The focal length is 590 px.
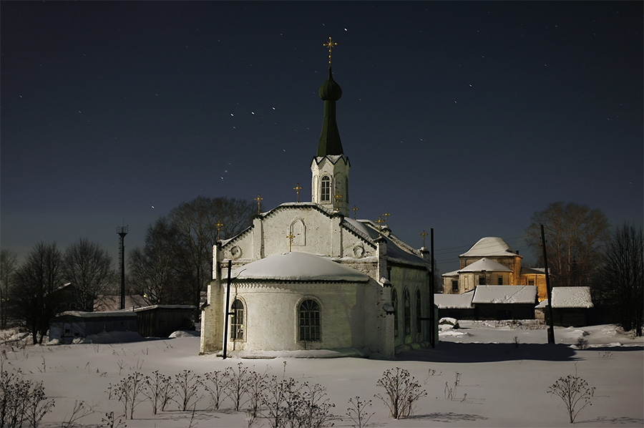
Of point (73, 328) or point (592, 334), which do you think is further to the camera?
point (592, 334)

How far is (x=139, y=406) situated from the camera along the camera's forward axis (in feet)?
44.8

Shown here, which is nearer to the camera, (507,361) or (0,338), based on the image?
(507,361)

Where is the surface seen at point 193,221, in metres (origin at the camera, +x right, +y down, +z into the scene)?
(-10.94, 0.64, 50.19)

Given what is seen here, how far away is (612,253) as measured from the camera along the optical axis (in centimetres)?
4309

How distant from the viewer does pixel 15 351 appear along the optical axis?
27594mm

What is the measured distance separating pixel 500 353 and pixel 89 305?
37.3m

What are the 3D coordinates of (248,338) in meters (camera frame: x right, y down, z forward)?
(-3.08, 5.21, 24.70)

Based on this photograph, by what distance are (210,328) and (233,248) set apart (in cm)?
410

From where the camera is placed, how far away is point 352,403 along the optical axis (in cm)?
1415

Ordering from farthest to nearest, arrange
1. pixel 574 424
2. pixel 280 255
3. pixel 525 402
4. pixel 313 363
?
pixel 280 255 > pixel 313 363 > pixel 525 402 > pixel 574 424

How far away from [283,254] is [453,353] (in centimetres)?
941

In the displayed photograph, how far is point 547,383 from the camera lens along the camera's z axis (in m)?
17.2

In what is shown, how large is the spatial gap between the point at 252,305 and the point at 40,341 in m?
17.2

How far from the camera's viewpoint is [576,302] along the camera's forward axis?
53.9m

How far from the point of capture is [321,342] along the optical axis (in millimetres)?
24578

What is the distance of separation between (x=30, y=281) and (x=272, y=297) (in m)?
23.1

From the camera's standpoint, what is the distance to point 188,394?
15398 mm

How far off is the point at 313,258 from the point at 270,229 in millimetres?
3013

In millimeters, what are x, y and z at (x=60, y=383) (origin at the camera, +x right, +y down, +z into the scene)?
(-7479, 4860, 16844)

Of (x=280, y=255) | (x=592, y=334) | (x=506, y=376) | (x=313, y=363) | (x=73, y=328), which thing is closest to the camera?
(x=506, y=376)

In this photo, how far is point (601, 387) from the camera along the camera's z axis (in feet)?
54.6

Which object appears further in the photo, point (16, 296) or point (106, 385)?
point (16, 296)
